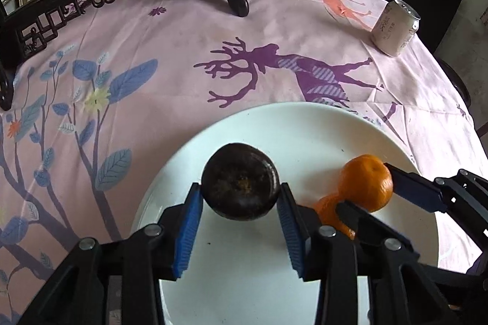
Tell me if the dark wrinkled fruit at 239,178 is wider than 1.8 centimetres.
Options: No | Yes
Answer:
Yes
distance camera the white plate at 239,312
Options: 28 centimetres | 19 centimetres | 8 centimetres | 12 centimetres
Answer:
12 centimetres
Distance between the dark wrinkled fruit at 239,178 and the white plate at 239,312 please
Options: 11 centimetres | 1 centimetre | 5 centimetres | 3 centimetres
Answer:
11 centimetres
